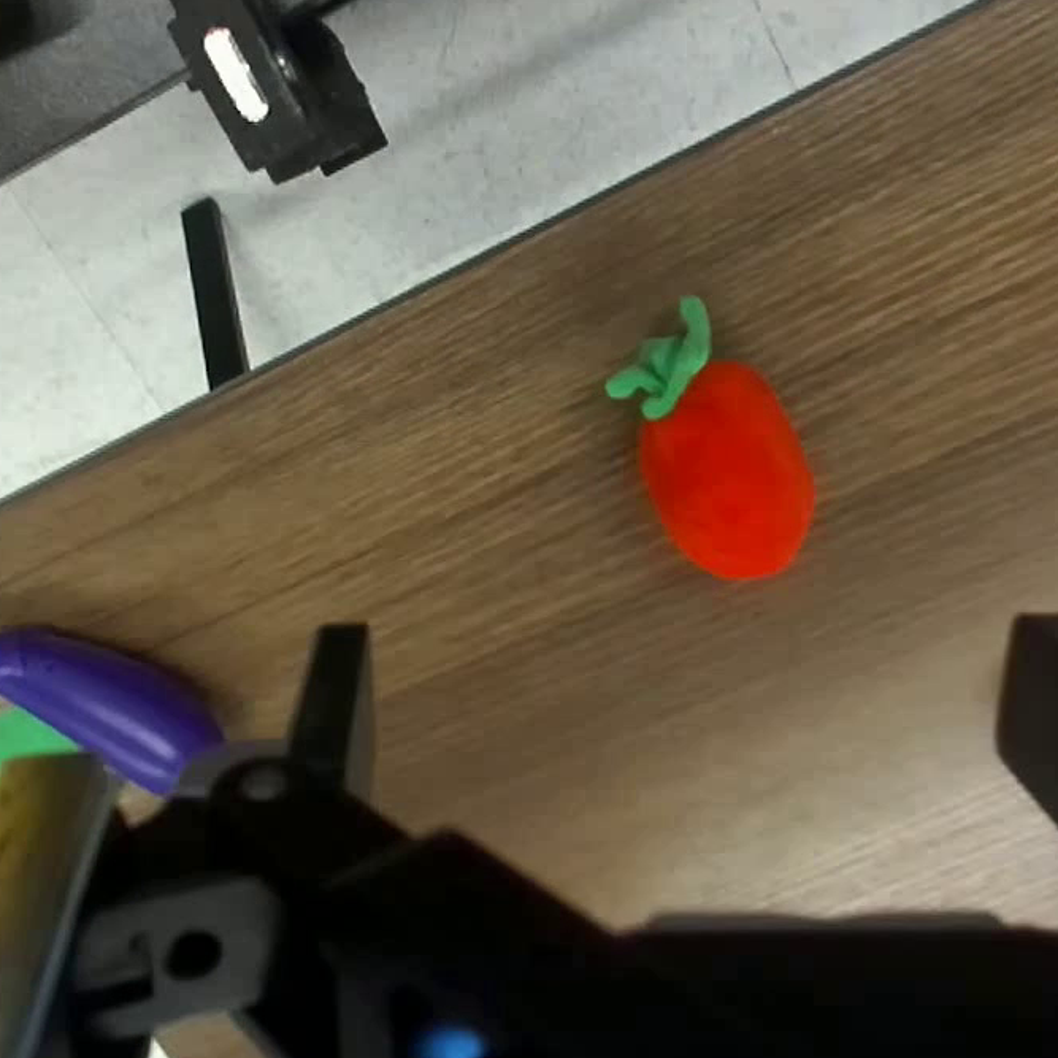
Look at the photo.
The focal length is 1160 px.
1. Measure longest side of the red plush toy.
roughly 67 millimeters
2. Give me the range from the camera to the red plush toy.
roughly 288 millimeters
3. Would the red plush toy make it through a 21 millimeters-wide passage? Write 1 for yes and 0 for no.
0
